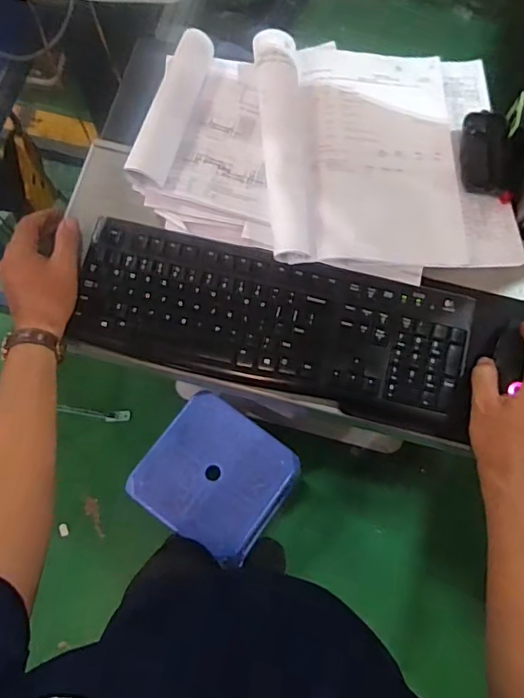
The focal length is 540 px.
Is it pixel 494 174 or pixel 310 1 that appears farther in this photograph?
pixel 310 1

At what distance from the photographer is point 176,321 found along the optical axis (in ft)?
1.99

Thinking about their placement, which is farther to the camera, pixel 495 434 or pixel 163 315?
pixel 163 315

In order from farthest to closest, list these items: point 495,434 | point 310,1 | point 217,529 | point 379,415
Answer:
point 310,1
point 217,529
point 379,415
point 495,434

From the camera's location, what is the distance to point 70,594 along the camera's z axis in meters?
1.58

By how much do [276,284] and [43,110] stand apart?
178.6cm

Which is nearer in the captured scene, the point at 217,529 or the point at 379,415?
the point at 379,415

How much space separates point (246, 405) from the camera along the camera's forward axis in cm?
145.6

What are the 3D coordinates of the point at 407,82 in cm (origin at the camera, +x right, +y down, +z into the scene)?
(18.6, -34.0, 69.4)

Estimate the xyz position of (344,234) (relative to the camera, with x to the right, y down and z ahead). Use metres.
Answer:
(0.093, -0.129, 0.614)

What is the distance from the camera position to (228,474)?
1.08 metres

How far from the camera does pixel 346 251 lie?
608mm

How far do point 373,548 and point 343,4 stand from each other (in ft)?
6.59

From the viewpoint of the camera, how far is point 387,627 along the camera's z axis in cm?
146.6

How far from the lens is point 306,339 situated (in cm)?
59.6

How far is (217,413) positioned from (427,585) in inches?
33.27

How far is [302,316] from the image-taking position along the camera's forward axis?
0.60 m

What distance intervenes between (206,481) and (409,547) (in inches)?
29.45

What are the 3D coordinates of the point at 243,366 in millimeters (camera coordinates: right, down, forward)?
(-20, 19, 595)

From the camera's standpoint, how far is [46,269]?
1.860 feet

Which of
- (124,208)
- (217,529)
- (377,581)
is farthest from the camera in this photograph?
(377,581)

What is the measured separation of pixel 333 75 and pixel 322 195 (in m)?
0.18

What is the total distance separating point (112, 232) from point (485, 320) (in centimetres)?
43.5
